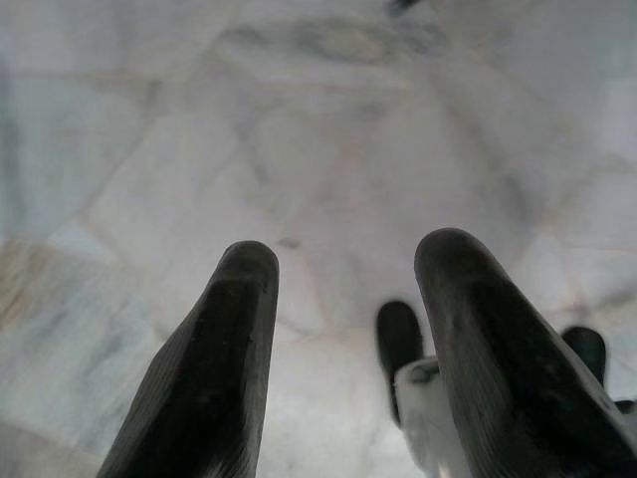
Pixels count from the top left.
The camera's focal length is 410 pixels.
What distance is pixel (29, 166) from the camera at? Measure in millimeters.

800 mm

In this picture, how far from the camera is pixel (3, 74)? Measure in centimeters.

84.6 cm

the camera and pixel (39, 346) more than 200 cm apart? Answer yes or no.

No

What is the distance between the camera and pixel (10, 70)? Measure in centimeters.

84.6 cm

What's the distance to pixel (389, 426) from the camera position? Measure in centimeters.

62.0 cm

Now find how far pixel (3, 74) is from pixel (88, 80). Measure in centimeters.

19.3 cm

